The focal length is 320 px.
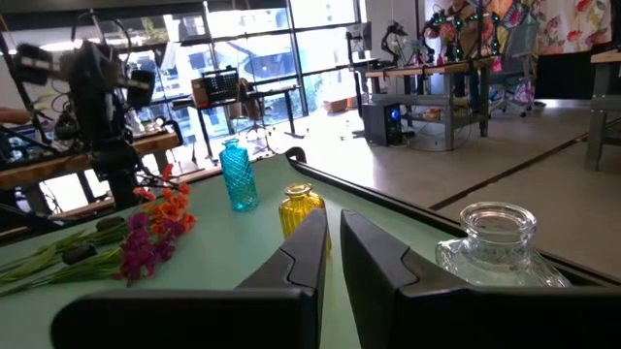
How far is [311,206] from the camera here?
1.261 feet

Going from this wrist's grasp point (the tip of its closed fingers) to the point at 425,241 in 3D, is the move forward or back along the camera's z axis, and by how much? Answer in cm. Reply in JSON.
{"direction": "forward", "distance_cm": 30.0}

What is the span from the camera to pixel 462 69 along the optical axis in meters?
3.16

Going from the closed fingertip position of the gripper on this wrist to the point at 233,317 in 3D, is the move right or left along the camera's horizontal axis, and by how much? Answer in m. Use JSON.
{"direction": "left", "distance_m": 0.019}

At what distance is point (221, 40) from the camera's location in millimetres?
4561

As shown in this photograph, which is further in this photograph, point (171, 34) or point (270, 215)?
point (171, 34)

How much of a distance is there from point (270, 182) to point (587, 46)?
5276 millimetres

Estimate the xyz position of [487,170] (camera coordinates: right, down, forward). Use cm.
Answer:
(156.4, -2.2, 276.4)

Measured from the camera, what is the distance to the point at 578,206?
201.6 centimetres

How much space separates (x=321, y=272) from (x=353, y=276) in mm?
23

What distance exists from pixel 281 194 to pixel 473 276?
460mm

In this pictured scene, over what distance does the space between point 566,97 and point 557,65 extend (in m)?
0.46

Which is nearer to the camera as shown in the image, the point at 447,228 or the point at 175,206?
the point at 447,228

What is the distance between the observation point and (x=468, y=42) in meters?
3.49

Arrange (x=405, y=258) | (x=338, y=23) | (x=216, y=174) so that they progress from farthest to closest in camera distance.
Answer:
(x=338, y=23)
(x=216, y=174)
(x=405, y=258)

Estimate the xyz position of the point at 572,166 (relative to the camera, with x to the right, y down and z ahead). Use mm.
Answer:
(2167, -52, 2571)

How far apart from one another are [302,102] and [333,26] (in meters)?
1.34

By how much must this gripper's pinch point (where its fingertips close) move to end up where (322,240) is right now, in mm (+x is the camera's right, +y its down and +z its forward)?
(-7, -1, -28)

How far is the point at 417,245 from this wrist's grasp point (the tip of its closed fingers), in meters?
0.33

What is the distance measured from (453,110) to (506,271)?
350.3cm

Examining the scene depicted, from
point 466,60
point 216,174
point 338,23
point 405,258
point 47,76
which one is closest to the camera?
point 405,258

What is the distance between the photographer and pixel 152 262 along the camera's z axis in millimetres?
415

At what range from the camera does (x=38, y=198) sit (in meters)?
1.51

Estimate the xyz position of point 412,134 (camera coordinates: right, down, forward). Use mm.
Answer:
(1235, -460, 3785)

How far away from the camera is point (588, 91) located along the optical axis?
4.15m

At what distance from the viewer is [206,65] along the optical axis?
4.53 m

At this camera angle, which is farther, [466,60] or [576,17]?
[576,17]
